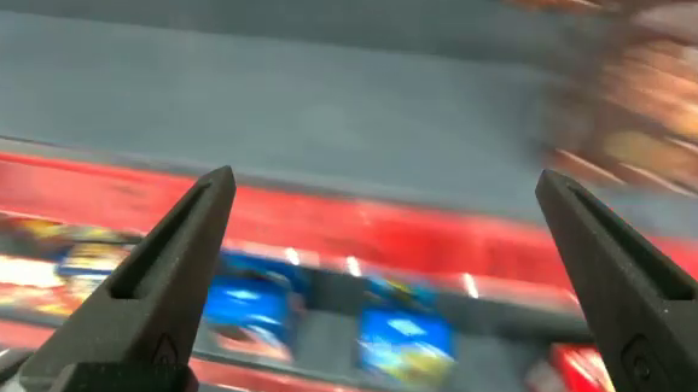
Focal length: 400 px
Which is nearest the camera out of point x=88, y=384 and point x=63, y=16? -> Point x=88, y=384 is the nearer one.
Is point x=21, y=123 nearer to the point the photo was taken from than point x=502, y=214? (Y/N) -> N
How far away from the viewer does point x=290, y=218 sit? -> Around 22.6 centimetres.
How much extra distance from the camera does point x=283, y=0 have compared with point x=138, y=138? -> Depth difference is 10.2 centimetres.
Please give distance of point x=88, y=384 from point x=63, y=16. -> Estimated: 37.3 centimetres.
